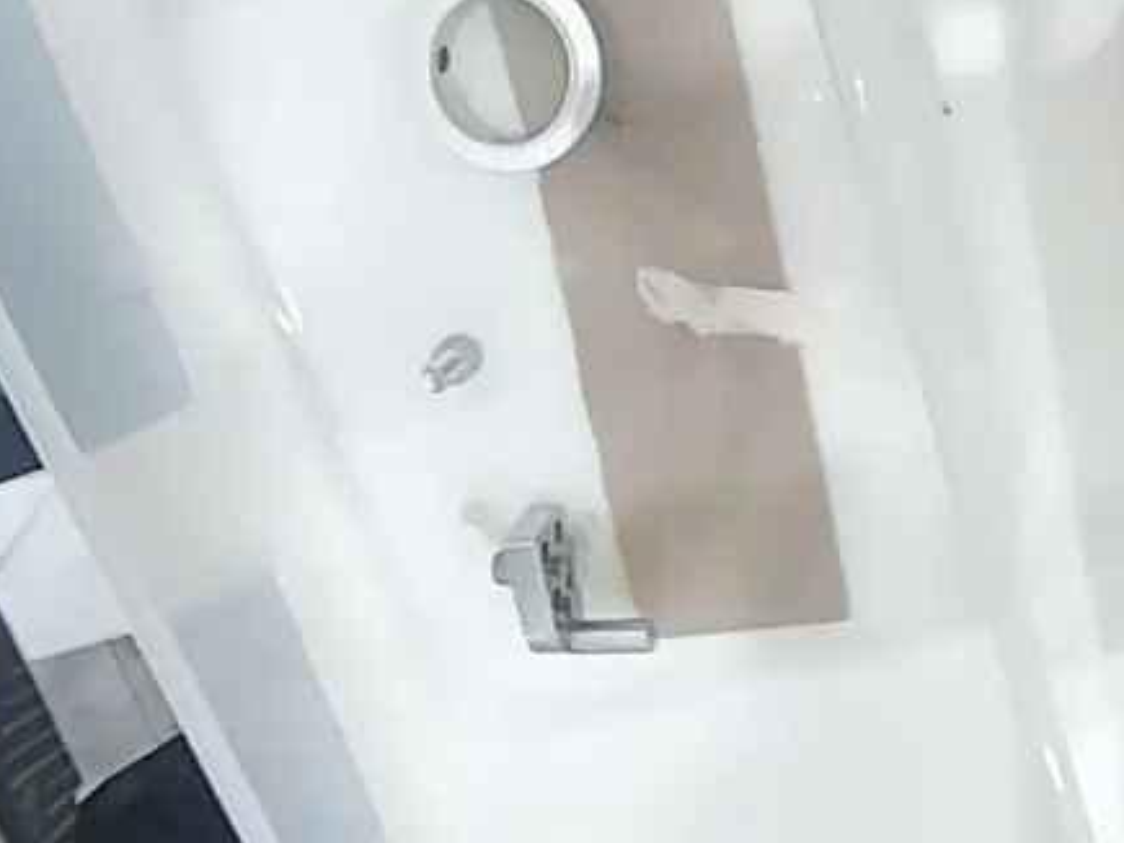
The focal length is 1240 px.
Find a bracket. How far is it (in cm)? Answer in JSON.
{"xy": [551, 590], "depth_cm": 34.9}
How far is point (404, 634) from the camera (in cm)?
39.0
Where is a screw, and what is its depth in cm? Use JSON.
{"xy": [448, 358], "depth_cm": 34.5}
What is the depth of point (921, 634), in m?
0.352
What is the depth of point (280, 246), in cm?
34.7
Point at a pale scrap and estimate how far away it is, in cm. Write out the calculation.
Location: (735, 303)
Edge pixels: (640, 295), (811, 326)
Span in pixels = sqrt((811 - 640)^2 + (326 - 295)^2) = 174 px
Real span: about 4.5 cm
Depth = focal length * real span / span in pixels = 1240 * 4.5 / 174 = 32.1 cm
